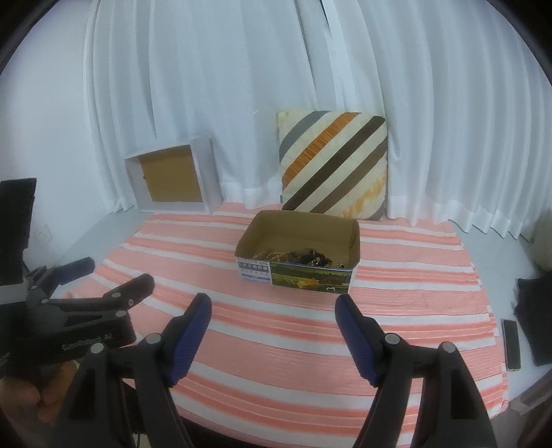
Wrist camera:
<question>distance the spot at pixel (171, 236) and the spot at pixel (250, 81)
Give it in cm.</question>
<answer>Approx. 62.5 centimeters.</answer>
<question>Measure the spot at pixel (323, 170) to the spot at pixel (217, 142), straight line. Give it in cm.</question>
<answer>Approx. 42.2 centimeters.</answer>
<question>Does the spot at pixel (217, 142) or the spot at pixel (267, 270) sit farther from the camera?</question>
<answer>The spot at pixel (217, 142).</answer>
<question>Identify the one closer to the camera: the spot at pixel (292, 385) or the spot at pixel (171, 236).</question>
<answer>The spot at pixel (292, 385).</answer>
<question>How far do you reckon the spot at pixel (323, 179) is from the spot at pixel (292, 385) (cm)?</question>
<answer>Approx. 59.5 centimeters.</answer>
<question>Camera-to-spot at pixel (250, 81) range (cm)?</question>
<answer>Approx. 56.8 centimeters.</answer>
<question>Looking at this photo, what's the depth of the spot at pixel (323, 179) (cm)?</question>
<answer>Approx. 66.9 centimeters.</answer>
